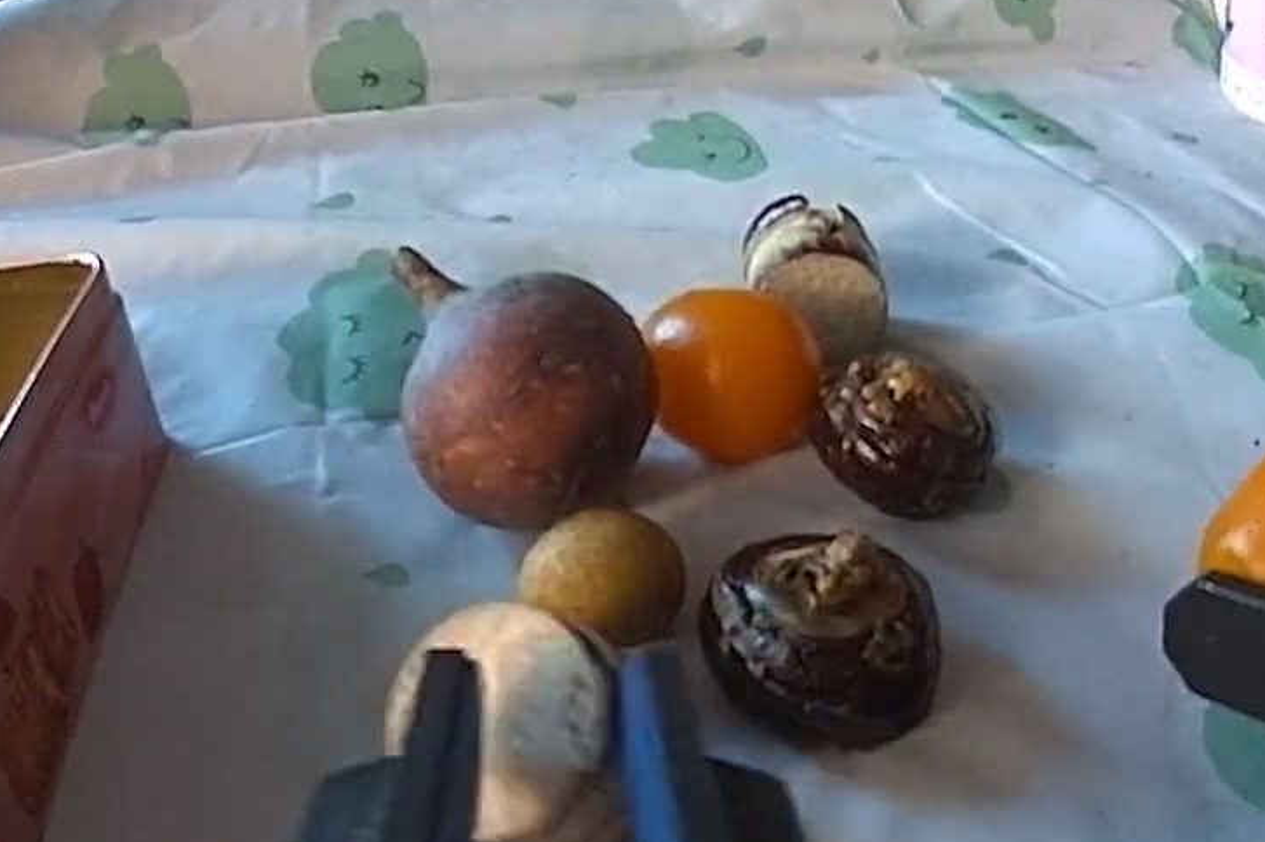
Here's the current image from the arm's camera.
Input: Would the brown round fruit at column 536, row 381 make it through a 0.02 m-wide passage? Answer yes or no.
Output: No
